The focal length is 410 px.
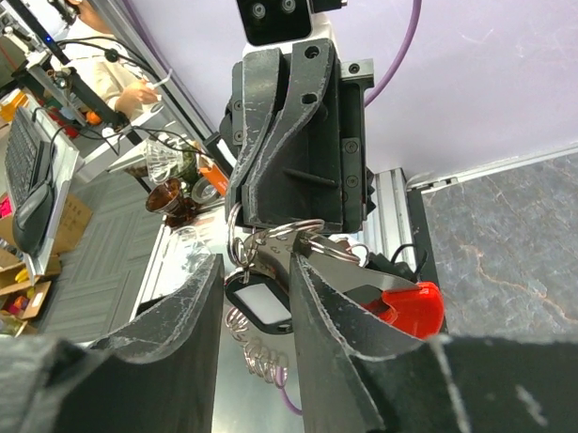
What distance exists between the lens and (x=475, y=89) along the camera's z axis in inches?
25.50

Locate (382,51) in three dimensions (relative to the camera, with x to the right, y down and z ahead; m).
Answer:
(0.137, -0.244, 0.607)

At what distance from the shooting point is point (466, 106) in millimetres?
671

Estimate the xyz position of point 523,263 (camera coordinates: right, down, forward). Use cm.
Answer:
(32.2, 6.5, 57.7)

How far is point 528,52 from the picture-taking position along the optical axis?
0.60 meters

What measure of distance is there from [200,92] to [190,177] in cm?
35.7

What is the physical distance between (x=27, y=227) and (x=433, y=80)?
624 millimetres

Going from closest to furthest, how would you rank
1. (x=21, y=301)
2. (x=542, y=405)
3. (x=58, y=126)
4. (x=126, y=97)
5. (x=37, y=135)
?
(x=542, y=405) → (x=58, y=126) → (x=37, y=135) → (x=126, y=97) → (x=21, y=301)

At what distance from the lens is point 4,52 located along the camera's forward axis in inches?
154.22

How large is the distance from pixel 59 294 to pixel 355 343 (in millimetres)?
2803

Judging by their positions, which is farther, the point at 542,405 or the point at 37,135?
the point at 37,135

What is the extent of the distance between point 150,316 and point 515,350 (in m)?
0.07

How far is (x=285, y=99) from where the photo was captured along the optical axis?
0.656 feet

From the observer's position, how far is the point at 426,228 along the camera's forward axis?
0.68m

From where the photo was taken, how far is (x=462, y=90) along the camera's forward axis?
0.65m

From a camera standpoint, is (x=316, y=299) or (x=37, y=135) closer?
(x=316, y=299)

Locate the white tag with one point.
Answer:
(269, 306)

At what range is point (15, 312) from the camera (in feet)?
7.86
